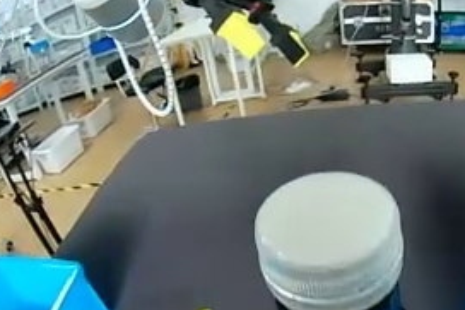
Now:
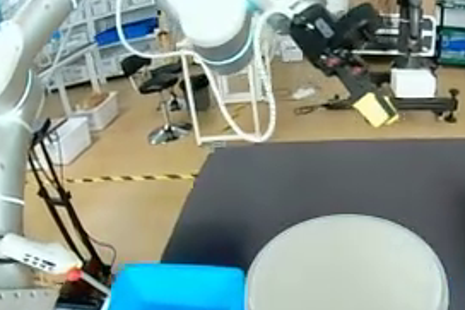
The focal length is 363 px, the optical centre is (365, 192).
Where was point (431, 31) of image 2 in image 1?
[429, 17]
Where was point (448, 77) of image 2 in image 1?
[449, 62]
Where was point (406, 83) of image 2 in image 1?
[401, 68]
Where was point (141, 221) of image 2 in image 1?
hidden
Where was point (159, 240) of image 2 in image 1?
hidden
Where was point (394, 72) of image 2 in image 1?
[388, 58]
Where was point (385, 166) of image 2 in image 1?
[325, 134]
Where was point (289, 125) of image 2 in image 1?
hidden
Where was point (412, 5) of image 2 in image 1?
out of view
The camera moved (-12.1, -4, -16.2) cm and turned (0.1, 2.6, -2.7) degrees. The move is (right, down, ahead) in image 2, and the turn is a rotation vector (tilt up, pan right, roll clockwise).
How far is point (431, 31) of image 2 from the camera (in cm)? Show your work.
Same point in image 1: (429, 17)
Lens distortion: too large to triangulate
Depth by eye ≈ 347.9 cm
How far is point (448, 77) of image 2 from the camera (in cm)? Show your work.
Same point in image 1: (449, 62)
Lens distortion: too large to triangulate
Depth by eye ≈ 345.6 cm
